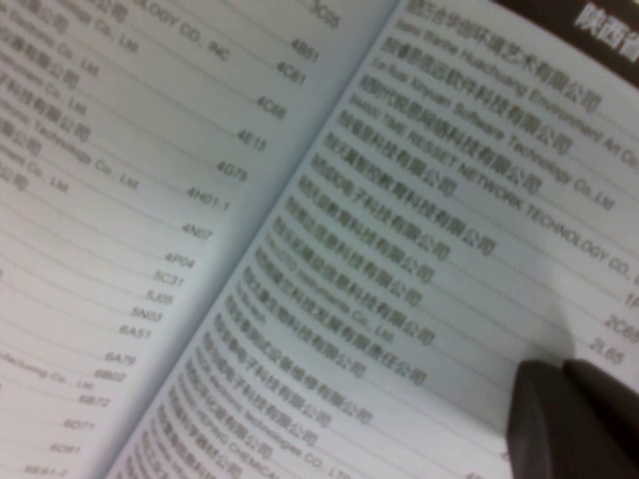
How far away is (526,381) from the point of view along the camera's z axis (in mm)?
110

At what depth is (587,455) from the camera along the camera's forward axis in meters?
0.084

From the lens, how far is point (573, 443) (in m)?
0.087

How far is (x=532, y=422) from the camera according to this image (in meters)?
0.103

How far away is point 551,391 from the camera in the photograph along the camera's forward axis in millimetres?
104

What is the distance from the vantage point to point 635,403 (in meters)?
0.099

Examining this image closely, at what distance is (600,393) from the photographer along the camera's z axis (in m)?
0.103

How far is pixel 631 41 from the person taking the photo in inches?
4.73

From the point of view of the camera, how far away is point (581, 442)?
8.7cm
